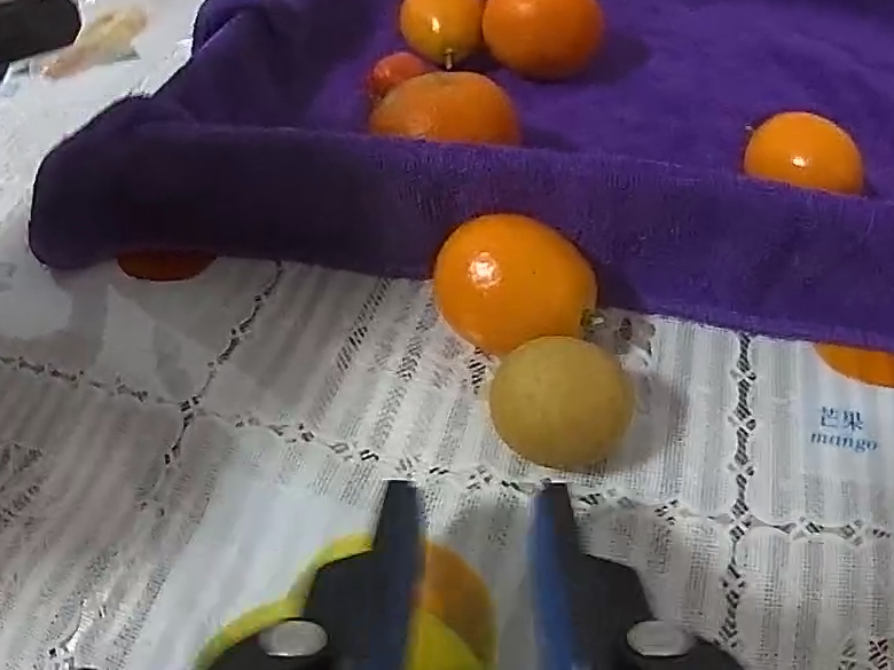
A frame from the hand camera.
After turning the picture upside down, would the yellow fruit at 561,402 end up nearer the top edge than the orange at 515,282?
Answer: Yes.
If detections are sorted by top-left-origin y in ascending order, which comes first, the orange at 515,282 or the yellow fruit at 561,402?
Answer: The orange.
